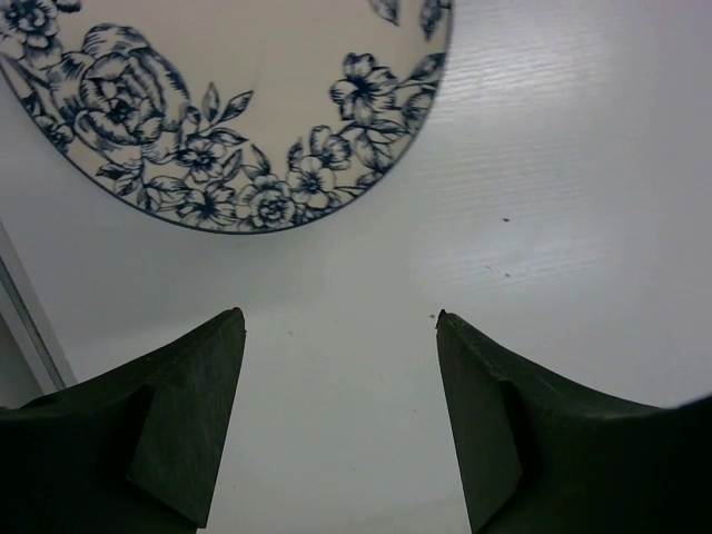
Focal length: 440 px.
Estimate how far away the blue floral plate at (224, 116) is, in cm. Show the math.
True size: about 19.7 cm
Edges: (31, 116), (425, 116)
Size in the image = 425 - 31 = 394 px
Distance = focal length * true size / size in the image = 440 * 19.7 / 394 = 22.0 cm
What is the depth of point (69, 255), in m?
0.257
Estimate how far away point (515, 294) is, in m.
0.309
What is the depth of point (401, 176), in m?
0.266
